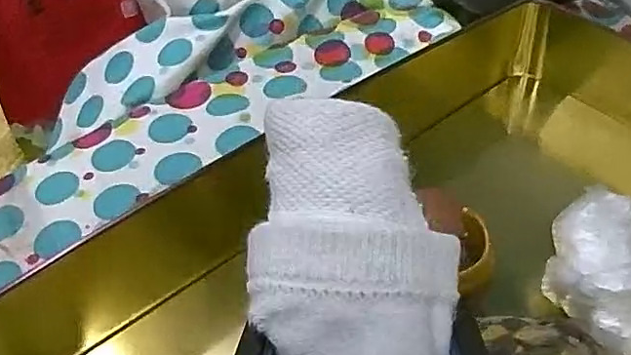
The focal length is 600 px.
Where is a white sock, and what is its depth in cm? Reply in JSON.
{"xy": [349, 270], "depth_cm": 10.8}
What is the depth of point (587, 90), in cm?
30.6
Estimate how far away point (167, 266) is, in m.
0.211
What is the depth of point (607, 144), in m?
0.290
